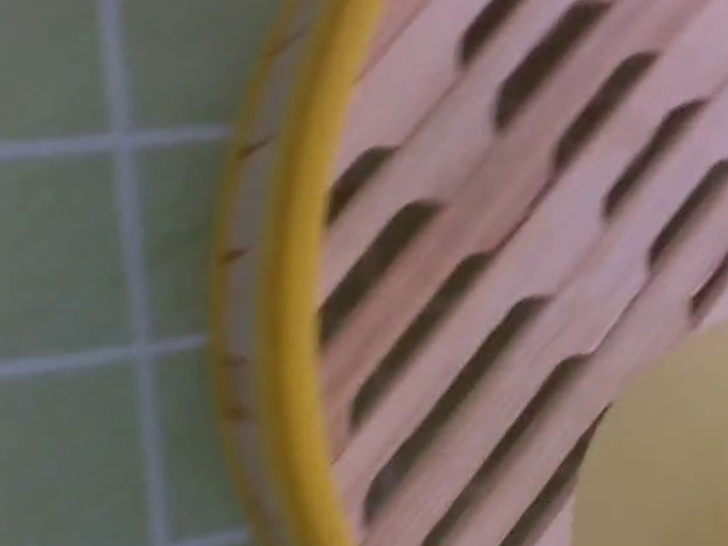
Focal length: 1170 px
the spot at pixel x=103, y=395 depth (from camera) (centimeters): 23.1
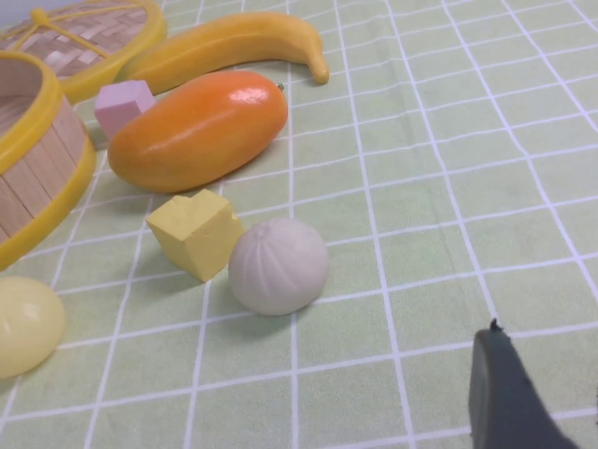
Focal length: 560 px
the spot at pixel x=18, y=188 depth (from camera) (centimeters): 36.9
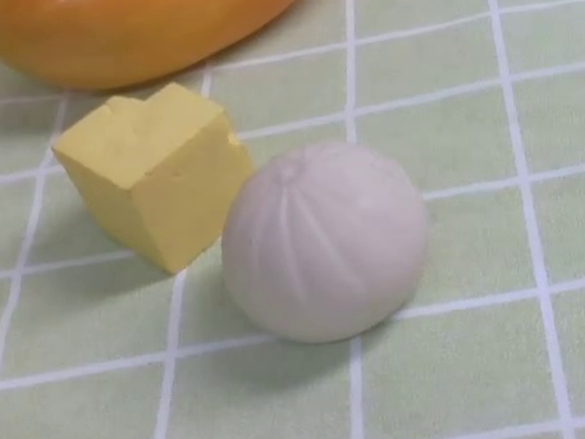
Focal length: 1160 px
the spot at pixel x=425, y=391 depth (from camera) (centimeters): 27.6
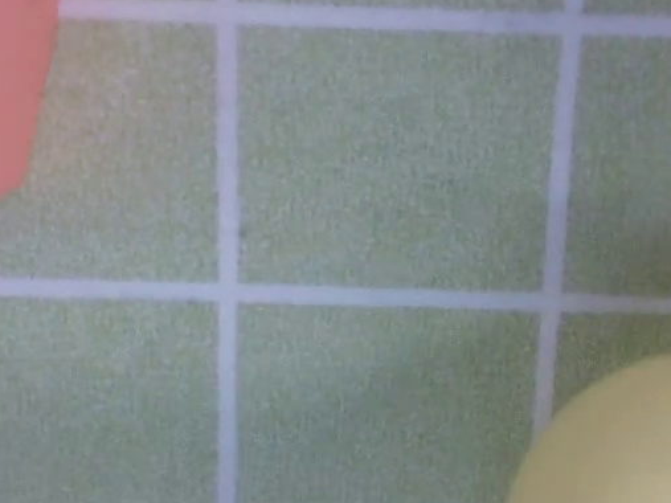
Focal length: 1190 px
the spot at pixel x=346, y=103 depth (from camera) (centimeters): 17.0
